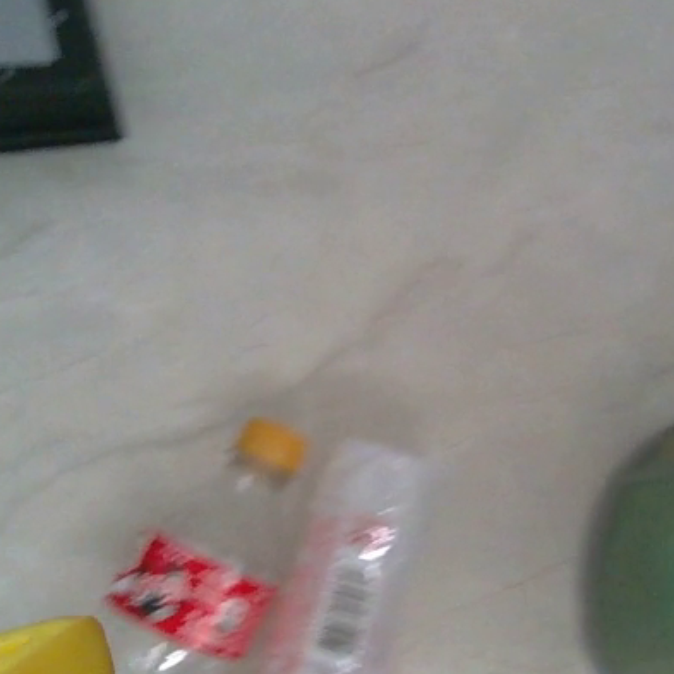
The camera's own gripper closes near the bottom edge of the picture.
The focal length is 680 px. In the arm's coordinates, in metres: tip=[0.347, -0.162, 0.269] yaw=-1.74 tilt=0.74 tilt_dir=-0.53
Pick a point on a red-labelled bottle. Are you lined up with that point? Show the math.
Red-labelled bottle: pixel (192, 592)
Spot straight below the gripper: (285, 590)
Error right in the image: about -0.037 m
Error up in the image: about 0.002 m
Image right, in the arm's axes = (cos(yaw), sin(yaw)) = (cos(-1.74), sin(-1.74)) = (-0.168, -0.986)
Image up, in the arm's axes = (-sin(yaw), cos(yaw)) = (0.986, -0.168)
Move = error right * image right + error up * image up = -0.037 * (-0.168, -0.986) + 0.002 * (0.986, -0.168) = (0.008, 0.036) m
New position = tip + move = (0.347, -0.162) + (0.008, 0.036) = (0.355, -0.126) m
Distance to move = sqrt(0.008^2 + 0.036^2) = 0.037 m
Lined up (within 0.02 m)? 0.037 >= 0.02, so no
